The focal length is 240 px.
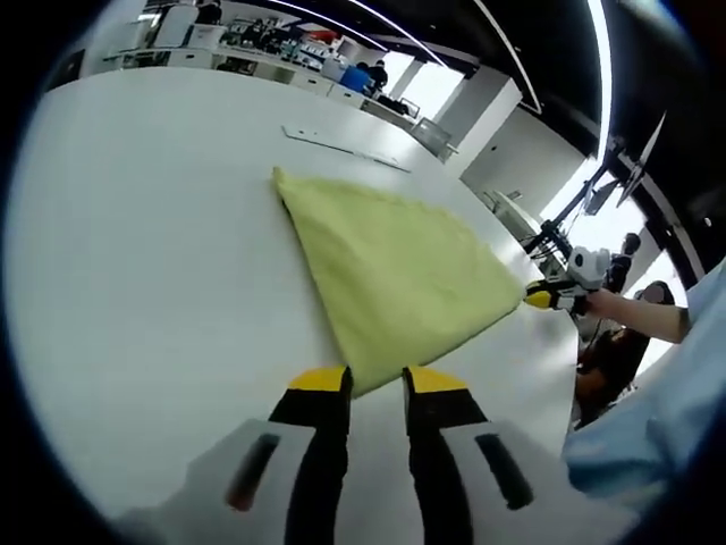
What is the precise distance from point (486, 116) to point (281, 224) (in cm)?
451.9

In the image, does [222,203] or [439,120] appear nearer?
[222,203]

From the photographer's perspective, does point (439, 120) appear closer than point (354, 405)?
No

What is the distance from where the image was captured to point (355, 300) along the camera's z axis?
164 mm

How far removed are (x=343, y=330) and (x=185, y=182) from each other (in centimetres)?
18.5

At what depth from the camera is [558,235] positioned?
705mm

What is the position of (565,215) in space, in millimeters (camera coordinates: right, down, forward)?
(810, -218, 757)

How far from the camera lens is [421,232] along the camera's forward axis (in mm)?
300

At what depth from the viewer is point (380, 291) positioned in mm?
178

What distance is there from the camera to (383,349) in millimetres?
150

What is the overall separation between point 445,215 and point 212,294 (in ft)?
1.219

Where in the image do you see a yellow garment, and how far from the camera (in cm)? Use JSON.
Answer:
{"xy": [391, 267], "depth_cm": 21.3}

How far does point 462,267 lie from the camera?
297mm

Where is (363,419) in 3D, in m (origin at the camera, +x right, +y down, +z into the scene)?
(-0.006, 0.086, 0.115)

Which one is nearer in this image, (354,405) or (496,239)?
(354,405)

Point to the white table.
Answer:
(148, 261)

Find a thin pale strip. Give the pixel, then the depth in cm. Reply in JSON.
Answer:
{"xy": [340, 145], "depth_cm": 38.9}

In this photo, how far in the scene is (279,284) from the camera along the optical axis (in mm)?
148

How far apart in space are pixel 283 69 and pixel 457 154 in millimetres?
3246

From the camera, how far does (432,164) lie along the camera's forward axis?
75.6 centimetres
